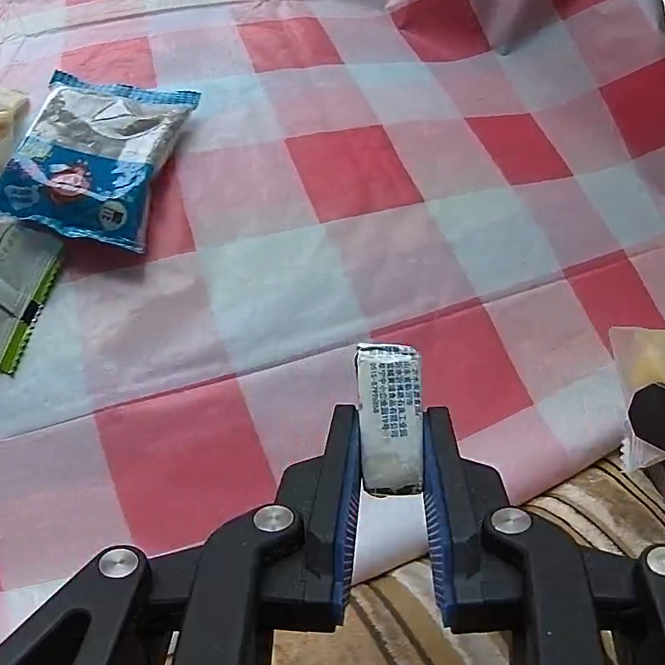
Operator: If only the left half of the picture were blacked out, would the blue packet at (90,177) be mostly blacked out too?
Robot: yes
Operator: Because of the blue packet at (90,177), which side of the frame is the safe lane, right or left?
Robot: right
